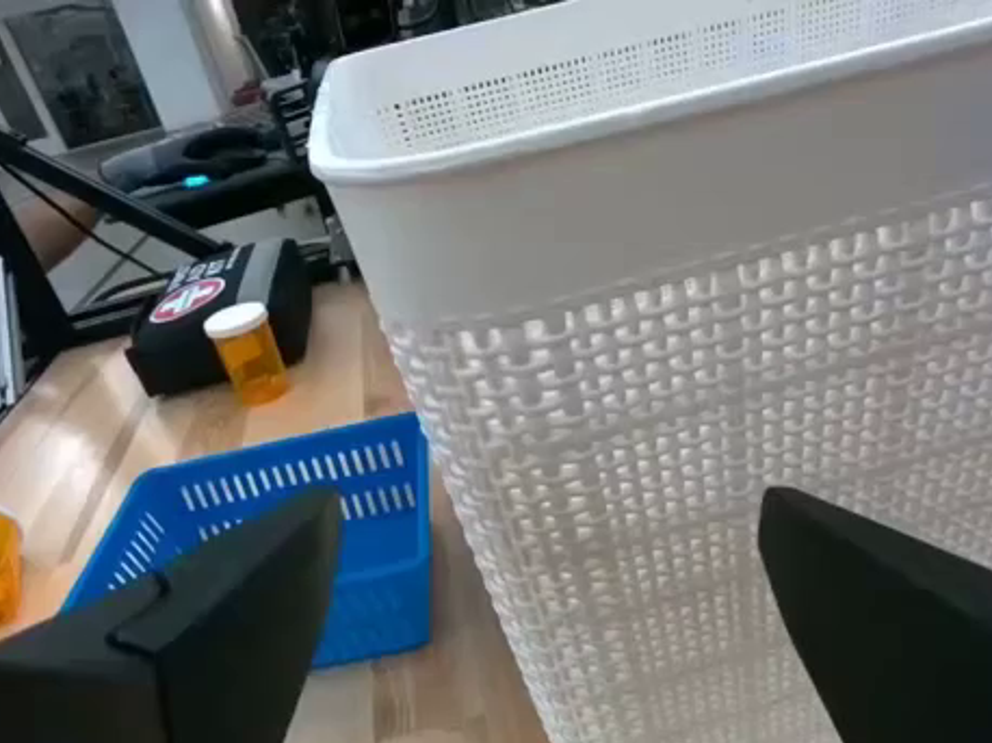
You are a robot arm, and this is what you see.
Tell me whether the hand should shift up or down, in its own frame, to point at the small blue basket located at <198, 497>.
down
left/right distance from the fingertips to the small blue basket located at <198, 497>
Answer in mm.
left 161 mm
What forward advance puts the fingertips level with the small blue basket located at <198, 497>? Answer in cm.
23 cm
